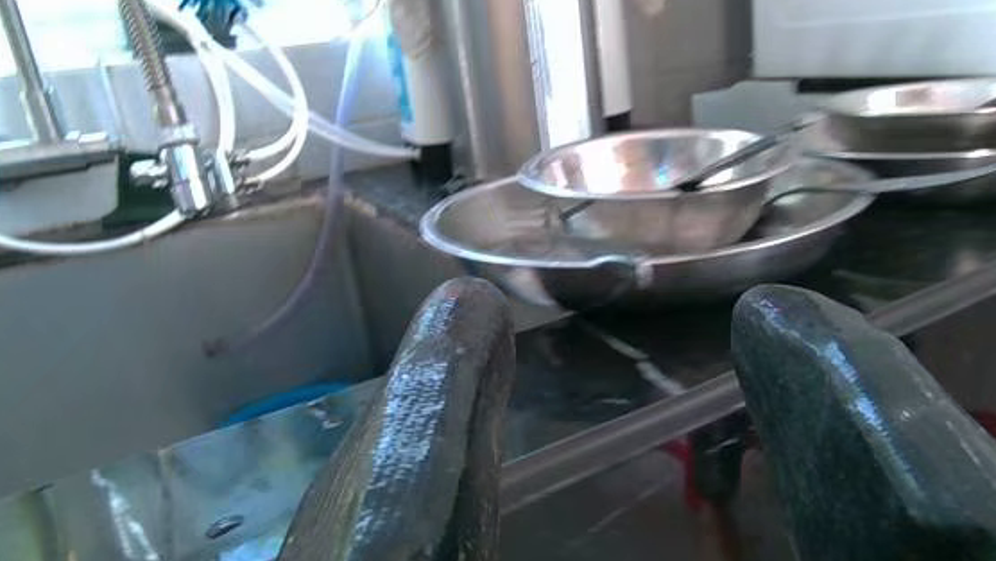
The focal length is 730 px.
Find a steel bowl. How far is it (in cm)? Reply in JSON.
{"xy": [618, 174], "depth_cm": 36.7}
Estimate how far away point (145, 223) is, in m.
0.578
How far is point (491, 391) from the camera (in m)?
0.077
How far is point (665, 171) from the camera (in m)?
0.367
